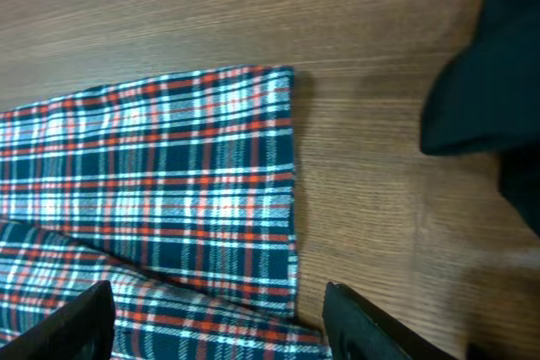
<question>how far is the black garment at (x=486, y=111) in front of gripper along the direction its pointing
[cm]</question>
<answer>4.9 cm.</answer>
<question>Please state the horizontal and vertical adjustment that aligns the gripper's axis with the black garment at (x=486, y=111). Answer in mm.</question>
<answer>97 mm to the right / 44 mm up.</answer>
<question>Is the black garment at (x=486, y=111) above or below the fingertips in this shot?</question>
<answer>Above.</answer>
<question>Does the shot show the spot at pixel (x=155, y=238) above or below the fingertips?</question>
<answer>Above.</answer>
